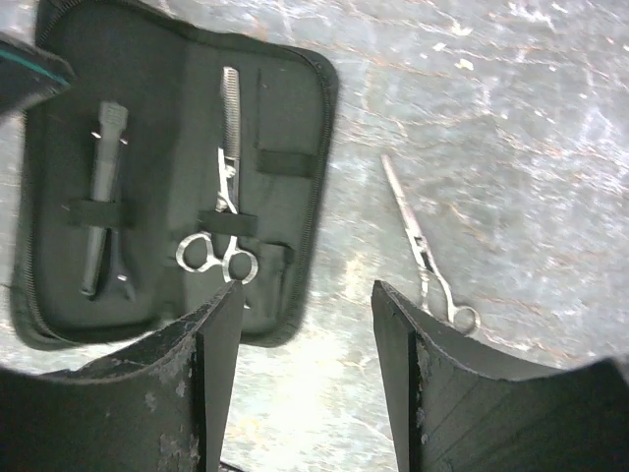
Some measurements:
If the silver scissors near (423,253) were moved to the opposite side of the gripper, would it then be to the right of the gripper from the camera's view?
=> no
Suppose a toy car drives from the silver scissors straight to the photo's left side. Does it have to cross the middle of the photo?
=> yes
